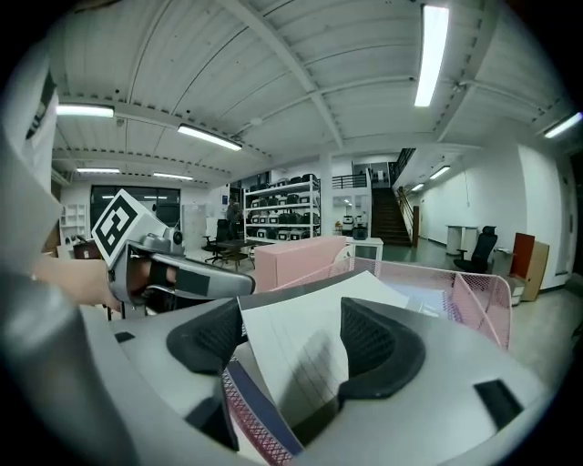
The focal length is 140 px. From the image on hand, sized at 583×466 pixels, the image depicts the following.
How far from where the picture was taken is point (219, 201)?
574.3 cm

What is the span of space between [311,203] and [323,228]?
2.395 ft

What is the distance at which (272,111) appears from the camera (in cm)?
177.2

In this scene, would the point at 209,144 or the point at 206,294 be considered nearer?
the point at 206,294

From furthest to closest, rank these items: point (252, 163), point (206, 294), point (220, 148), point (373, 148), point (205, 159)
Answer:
point (252, 163) > point (205, 159) > point (220, 148) > point (373, 148) > point (206, 294)

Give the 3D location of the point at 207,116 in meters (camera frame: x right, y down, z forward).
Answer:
(-1.387, -1.930, 1.698)

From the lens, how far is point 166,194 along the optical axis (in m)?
4.26

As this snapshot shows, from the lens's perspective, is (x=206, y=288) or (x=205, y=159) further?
(x=205, y=159)

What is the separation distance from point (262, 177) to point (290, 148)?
3.22 m

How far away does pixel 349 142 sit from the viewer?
2.55 meters

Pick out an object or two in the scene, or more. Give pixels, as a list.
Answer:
- lined notebook page [300,356]

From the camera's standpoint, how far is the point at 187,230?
4670mm

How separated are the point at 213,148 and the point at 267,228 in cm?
247.0

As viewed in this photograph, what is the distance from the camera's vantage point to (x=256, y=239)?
3.81 m

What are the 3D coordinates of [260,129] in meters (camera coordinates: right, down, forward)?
(-0.586, -1.991, 2.320)

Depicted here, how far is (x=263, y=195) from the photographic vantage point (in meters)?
3.86

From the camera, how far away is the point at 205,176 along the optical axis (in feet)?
13.96

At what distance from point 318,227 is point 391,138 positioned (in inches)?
96.15
